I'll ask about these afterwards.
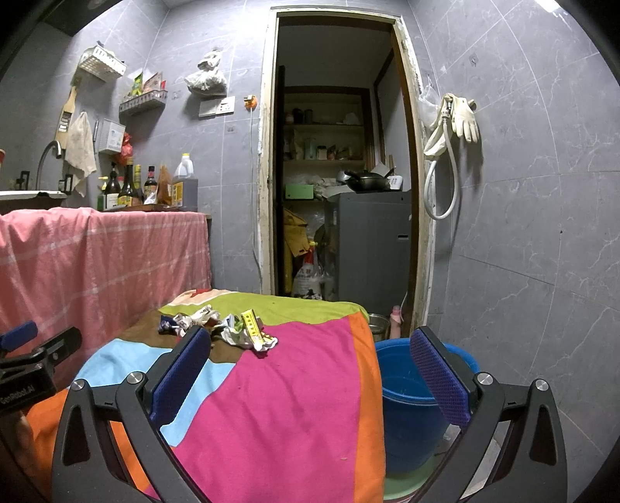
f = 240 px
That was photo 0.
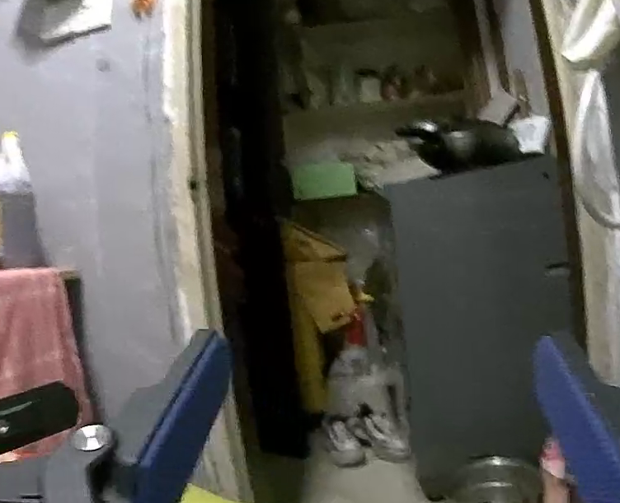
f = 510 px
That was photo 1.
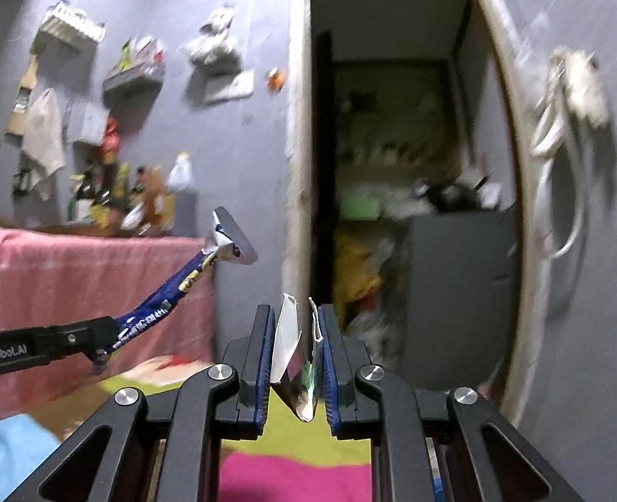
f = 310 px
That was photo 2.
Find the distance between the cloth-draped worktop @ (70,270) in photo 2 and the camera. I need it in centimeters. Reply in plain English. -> Its depth is about 37.2 centimetres.
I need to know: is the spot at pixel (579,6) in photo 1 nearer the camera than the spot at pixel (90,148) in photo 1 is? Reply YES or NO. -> YES
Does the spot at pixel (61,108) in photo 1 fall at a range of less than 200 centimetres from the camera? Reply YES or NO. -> YES
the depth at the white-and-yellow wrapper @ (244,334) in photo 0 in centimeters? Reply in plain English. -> Looks like 34.1 centimetres.
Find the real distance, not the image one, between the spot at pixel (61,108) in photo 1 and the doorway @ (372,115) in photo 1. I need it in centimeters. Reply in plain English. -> Best guess: 140.2 centimetres.
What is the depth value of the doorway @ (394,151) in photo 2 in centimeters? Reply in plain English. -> It's 195.9 centimetres away.
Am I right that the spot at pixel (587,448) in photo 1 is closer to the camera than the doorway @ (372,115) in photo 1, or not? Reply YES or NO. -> YES
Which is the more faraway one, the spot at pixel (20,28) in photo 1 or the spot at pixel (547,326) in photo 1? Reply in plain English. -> The farther one is the spot at pixel (547,326) in photo 1.
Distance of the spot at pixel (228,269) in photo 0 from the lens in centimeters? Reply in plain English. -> It's about 95.8 centimetres away.
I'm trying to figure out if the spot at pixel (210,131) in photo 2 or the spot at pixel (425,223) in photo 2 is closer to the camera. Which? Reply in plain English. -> It looks like the spot at pixel (210,131) in photo 2 is nearer.
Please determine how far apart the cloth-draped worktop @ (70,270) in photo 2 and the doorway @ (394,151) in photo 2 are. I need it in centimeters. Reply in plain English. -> About 198.5 centimetres, straight-line.
